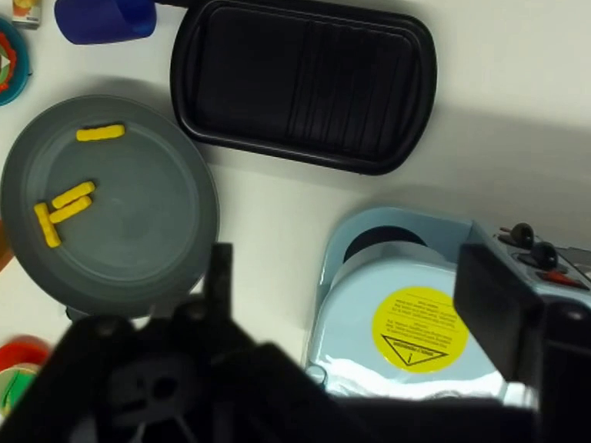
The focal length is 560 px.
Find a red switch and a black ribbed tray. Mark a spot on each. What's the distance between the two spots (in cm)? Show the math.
Red switch: pixel (561, 278), depth ≈ 39.4 cm
Black ribbed tray: pixel (244, 68), depth ≈ 57.6 cm
Difference in the image plane ≈ 28.9 cm
Depth difference = 57.6 − 39.4 = 18.2 cm
Total distance = √(difference in the image plane² + depth difference²) = √(28.9² + 18.2²) = 34.2 cm
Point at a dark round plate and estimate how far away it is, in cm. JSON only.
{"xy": [143, 213], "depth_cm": 64.2}
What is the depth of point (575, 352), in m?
0.10
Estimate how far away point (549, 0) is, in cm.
51.7
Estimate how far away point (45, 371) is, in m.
0.10
